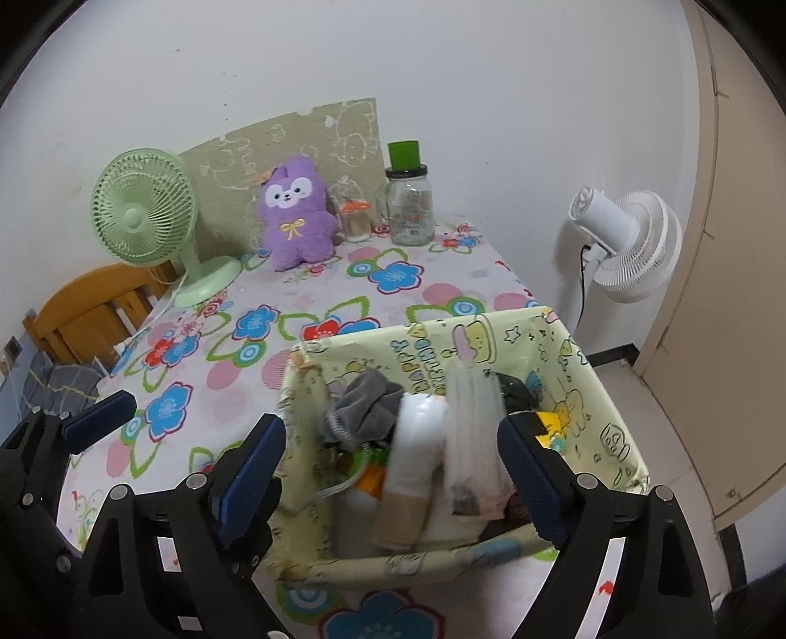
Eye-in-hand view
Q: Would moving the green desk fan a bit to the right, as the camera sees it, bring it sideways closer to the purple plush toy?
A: yes
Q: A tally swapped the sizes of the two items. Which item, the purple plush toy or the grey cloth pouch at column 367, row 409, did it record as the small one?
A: the purple plush toy
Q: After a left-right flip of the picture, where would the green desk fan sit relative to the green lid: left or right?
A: right
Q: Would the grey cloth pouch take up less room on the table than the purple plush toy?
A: yes
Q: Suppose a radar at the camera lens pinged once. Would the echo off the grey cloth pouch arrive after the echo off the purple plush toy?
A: no
